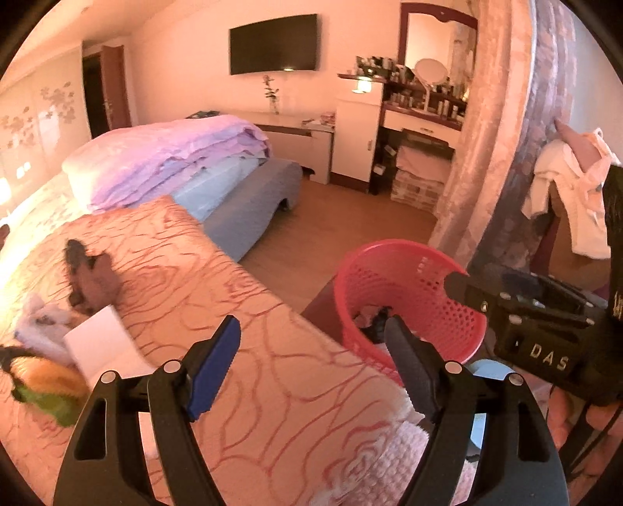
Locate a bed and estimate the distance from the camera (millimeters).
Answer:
[241,311], 193 millimeters

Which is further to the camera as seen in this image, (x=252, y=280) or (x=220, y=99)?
(x=220, y=99)

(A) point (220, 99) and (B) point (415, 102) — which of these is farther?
(A) point (220, 99)

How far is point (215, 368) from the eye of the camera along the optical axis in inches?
3.16

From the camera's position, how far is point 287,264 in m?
1.08

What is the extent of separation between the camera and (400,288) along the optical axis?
1.241 feet

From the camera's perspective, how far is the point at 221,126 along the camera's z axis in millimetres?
851

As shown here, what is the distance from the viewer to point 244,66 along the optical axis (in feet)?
5.27

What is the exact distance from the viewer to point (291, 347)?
173 millimetres

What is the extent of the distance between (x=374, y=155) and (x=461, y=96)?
30.74 inches

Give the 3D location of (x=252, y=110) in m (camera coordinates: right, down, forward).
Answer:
(-0.575, -1.454, 1.972)

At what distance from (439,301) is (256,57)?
7.489 feet

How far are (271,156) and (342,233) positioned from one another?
0.57m

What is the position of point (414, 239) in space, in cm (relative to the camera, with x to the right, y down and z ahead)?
(56.4, -10.9, 123.6)

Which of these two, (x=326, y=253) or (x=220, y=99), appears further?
(x=220, y=99)

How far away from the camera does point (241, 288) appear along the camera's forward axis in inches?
8.30

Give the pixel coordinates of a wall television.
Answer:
(273, 44)

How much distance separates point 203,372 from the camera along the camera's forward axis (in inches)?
2.78

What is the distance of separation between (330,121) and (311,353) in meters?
1.59
